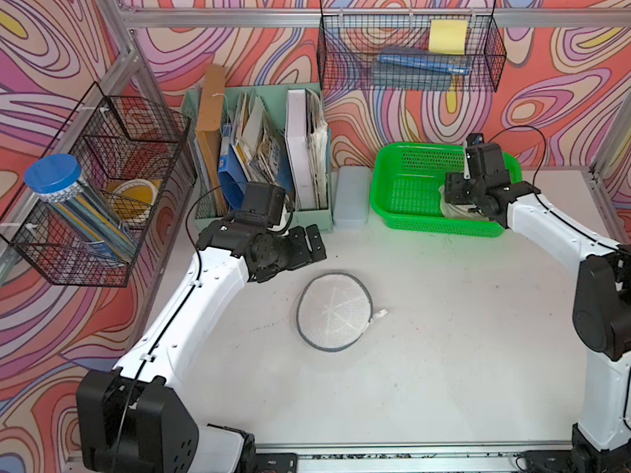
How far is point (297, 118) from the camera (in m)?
0.97
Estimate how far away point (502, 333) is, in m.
0.92
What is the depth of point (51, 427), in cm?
73.8
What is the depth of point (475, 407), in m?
0.83
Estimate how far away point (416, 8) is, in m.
0.92
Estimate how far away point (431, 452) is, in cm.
78.5
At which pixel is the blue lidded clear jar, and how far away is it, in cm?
(58, 180), 57.8 cm
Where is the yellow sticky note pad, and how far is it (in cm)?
(447, 37), 90.5 cm
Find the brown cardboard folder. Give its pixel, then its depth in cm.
(211, 118), 85.8 cm
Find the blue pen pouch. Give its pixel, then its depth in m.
(410, 59), 0.892 m
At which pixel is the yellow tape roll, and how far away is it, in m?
(133, 200), 0.713 m
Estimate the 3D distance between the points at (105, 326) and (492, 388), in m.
0.81
